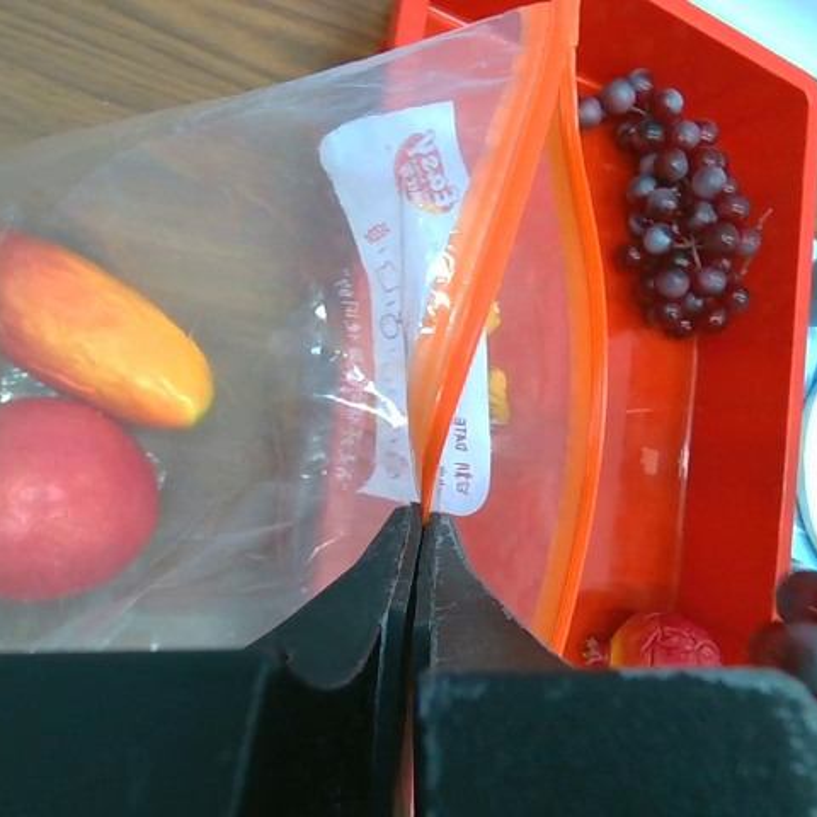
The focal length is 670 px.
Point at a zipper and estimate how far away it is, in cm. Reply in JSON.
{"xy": [475, 290], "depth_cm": 13.8}
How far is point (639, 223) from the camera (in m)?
0.42
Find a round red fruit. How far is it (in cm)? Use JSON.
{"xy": [33, 499], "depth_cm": 23.4}
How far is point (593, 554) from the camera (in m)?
0.42
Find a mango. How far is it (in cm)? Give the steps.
Position in the image: (75, 327)
Endpoints: (43, 382), (113, 277)
Size in the image = √((113 − 43)² + (382 − 277)²) = 126 px
Actual size ≈ 5.2 cm
Distance = focal length × actual size / size in the image = 670 × 5.2 / 126 = 27.7 cm
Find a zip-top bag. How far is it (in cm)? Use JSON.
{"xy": [228, 222], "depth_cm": 32.6}
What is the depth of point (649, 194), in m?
0.41
